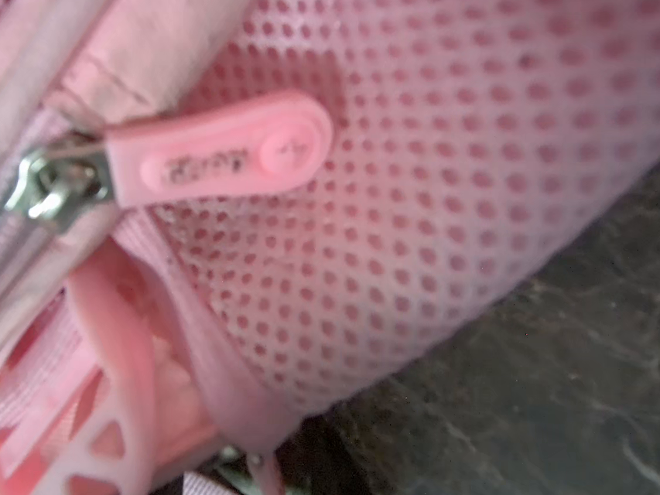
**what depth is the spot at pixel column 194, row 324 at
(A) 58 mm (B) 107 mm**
(A)

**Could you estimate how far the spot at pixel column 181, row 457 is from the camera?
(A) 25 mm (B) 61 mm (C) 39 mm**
(B)

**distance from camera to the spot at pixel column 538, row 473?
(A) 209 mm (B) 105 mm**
(B)

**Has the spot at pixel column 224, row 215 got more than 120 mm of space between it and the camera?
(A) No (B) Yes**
(A)

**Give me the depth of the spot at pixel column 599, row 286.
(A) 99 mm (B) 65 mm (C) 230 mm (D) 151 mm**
(A)

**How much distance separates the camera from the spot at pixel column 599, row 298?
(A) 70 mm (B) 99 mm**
(B)

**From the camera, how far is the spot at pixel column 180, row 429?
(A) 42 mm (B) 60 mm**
(B)

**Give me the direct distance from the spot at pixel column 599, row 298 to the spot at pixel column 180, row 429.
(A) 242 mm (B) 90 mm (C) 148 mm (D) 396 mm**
(B)

